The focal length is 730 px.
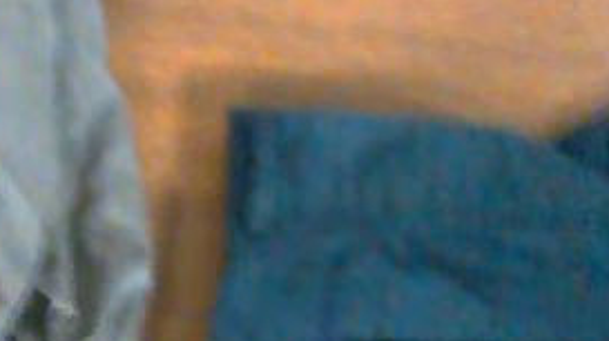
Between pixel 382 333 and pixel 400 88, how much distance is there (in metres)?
0.117

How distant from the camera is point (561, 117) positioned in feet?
1.211

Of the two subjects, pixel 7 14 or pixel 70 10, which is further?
pixel 70 10

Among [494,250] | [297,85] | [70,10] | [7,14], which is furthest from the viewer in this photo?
[297,85]

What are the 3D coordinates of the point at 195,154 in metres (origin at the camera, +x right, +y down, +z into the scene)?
(-0.049, -0.007, 0.320)

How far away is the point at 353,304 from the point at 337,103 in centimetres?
9.7

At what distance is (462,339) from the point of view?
30.4cm

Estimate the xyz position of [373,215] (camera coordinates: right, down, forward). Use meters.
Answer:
(0.026, 0.018, 0.299)

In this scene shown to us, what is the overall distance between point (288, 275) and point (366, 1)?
14.4 cm

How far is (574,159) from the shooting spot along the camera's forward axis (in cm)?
35.0

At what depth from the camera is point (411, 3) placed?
0.363 metres

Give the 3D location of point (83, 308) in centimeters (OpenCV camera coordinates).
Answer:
(-8.0, 5.1, 25.4)

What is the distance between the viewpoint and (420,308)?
0.300 metres

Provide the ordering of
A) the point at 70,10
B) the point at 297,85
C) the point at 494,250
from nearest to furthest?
the point at 70,10
the point at 494,250
the point at 297,85

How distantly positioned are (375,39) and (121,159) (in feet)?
0.453

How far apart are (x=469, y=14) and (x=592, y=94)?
6.8 cm

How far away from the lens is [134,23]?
32.6 cm

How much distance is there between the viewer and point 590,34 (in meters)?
0.383

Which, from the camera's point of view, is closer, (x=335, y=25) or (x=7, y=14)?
(x=7, y=14)

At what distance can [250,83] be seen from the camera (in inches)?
13.15

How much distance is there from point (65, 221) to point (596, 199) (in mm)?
211

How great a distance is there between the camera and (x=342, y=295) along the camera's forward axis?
293 millimetres
